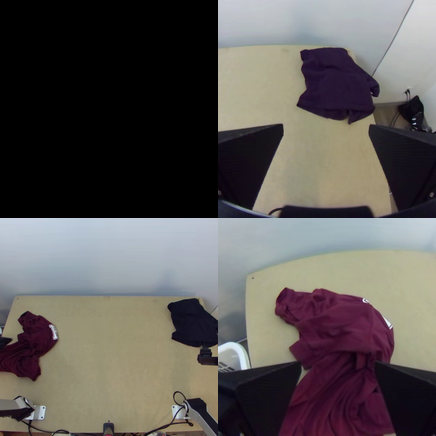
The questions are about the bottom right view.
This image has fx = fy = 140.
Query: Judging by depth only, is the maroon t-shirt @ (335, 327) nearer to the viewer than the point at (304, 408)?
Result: No
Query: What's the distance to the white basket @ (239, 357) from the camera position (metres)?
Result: Roughly 0.264 m from the viewpoint.
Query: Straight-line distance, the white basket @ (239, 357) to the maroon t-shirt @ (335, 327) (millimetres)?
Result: 224 mm or so.
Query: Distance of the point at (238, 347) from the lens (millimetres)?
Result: I'd say 274 mm.
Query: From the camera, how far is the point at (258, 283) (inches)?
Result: Somewhere near 14.9 in.
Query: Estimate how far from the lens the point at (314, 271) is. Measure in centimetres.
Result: Looks like 40.1 cm.
